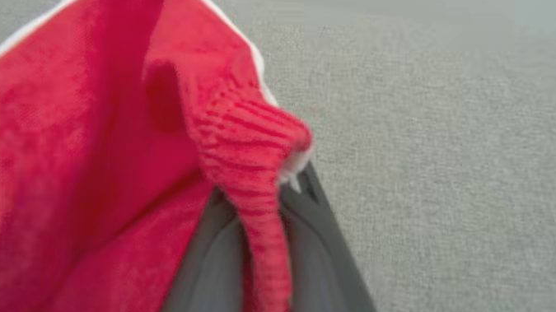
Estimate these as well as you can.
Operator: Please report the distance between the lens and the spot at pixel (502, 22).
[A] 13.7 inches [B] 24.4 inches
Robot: B
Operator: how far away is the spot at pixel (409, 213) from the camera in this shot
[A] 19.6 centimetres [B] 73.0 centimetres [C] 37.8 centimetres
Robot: A
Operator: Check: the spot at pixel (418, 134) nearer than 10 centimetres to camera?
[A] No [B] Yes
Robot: A
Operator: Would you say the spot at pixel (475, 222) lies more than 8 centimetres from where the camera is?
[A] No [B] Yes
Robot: B
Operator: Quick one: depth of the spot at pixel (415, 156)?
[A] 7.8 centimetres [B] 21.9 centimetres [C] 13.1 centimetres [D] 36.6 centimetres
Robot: B
